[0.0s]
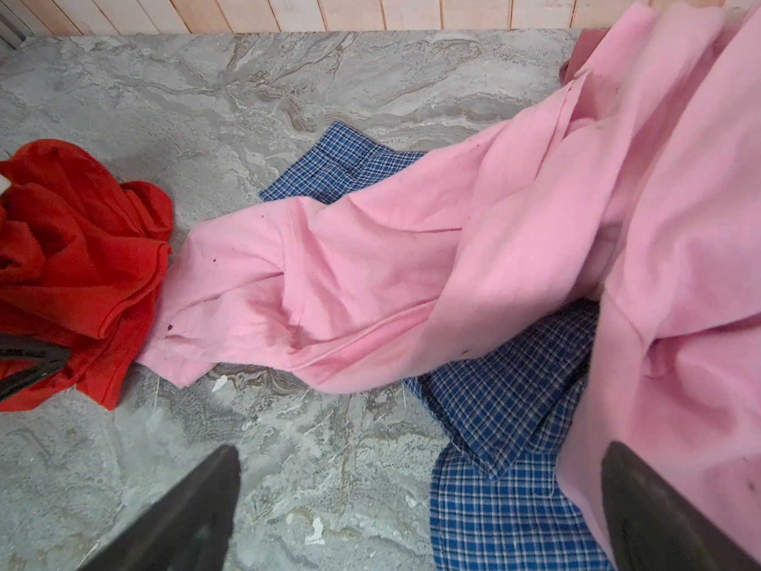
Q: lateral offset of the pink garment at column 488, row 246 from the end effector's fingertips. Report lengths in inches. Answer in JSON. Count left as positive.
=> {"left_in": -1.2}
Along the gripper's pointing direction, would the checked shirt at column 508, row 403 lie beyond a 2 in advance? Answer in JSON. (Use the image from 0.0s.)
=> {"estimate": true}
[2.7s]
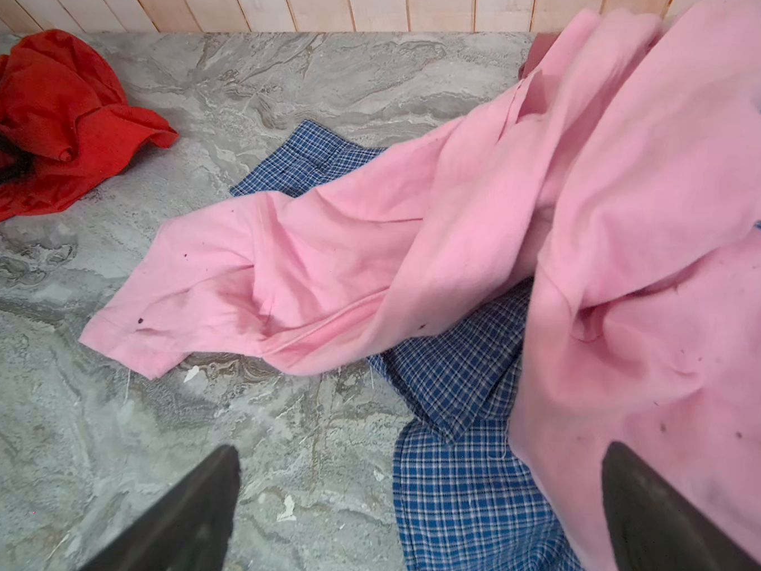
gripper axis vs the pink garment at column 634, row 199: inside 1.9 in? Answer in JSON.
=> {"estimate": false}
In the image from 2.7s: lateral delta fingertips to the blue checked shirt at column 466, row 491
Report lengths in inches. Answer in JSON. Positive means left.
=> {"left_in": -0.9}
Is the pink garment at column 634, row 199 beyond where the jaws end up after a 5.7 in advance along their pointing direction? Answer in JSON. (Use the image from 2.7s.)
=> {"estimate": false}
